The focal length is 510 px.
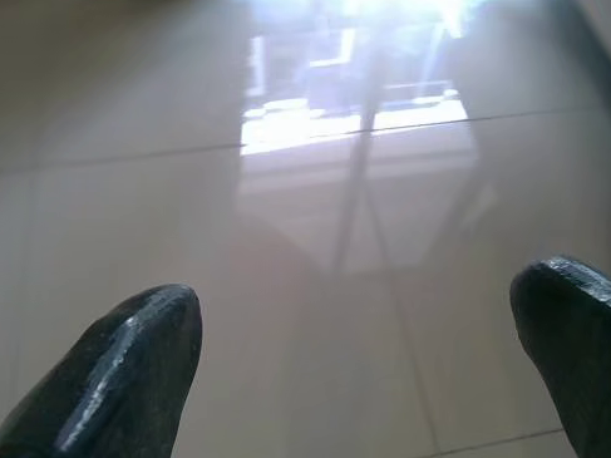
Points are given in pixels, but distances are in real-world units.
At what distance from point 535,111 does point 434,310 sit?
0.459 metres

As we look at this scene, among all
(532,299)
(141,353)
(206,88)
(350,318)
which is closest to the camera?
(141,353)

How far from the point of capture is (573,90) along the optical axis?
100.7 cm

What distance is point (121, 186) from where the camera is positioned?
86.0cm

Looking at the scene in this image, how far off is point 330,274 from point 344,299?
0.150ft

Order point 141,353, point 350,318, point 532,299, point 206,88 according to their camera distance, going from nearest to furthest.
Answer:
1. point 141,353
2. point 532,299
3. point 350,318
4. point 206,88

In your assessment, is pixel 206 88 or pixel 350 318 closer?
pixel 350 318

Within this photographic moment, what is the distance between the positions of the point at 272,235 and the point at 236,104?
27.3 cm

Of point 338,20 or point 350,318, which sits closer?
point 350,318

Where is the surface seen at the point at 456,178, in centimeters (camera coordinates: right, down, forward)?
(26.1, -8.6, 88.7)

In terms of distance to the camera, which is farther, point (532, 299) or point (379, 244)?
point (379, 244)

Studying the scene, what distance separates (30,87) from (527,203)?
35.69 inches

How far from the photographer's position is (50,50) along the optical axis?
3.266 feet

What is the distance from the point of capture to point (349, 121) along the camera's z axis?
946mm

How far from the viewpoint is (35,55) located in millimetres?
986

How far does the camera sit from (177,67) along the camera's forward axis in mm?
989

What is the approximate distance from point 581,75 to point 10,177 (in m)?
1.085

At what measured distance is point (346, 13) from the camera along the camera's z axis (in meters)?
1.094

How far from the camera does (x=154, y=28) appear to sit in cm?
103.8

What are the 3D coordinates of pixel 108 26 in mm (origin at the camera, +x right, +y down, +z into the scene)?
(-392, -402, 1035)

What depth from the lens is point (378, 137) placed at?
92.7cm

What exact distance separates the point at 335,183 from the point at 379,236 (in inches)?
4.74

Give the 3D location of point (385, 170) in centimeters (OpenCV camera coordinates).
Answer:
(14.0, -10.1, 89.6)
